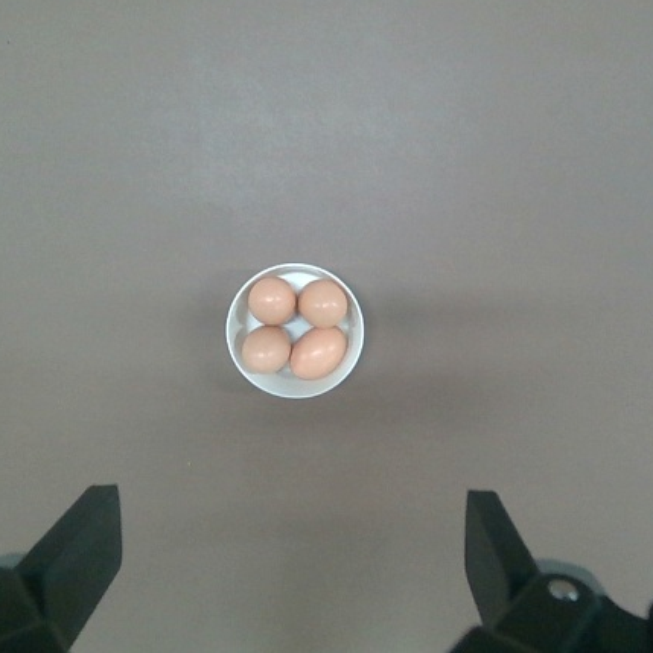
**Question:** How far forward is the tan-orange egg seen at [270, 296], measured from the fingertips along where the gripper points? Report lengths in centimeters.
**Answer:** 33.9 centimeters

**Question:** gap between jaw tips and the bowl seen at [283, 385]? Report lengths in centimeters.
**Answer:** 36.0 centimeters

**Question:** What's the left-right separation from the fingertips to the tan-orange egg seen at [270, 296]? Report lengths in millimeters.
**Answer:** 43 millimeters to the left

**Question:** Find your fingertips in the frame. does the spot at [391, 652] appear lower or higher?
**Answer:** lower

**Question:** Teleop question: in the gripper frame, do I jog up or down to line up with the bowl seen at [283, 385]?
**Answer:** down

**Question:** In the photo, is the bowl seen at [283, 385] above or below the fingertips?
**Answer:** above

